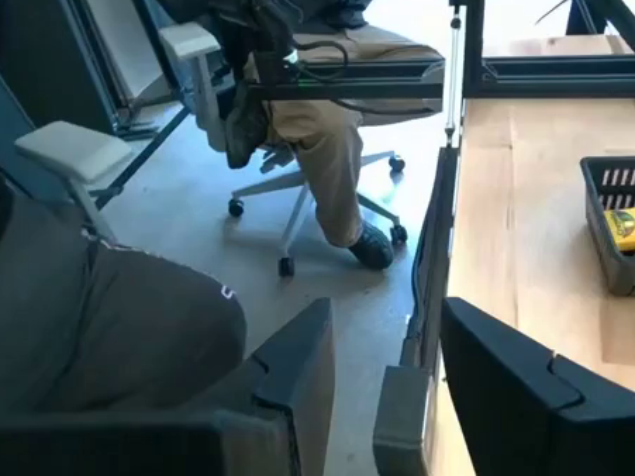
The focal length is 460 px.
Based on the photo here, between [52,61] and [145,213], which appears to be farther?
[52,61]

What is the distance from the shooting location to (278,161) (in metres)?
1.306

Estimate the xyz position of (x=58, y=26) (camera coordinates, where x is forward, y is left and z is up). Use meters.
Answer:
(2.207, 1.206, 0.991)

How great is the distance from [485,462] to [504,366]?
0.021m

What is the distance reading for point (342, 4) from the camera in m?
1.205

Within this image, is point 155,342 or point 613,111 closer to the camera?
point 613,111

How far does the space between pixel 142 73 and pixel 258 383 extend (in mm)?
3118

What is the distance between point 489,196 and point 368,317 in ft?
3.226

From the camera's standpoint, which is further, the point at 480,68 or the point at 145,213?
the point at 145,213

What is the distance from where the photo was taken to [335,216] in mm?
1280

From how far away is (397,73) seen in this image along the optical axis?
1.903ft

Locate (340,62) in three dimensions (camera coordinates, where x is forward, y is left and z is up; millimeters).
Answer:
(615, -32, 237)

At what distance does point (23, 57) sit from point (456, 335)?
2.778 meters

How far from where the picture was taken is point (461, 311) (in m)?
0.093

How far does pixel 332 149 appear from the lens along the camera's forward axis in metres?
1.104

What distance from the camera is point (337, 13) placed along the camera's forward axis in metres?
1.207

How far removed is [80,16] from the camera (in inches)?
92.50
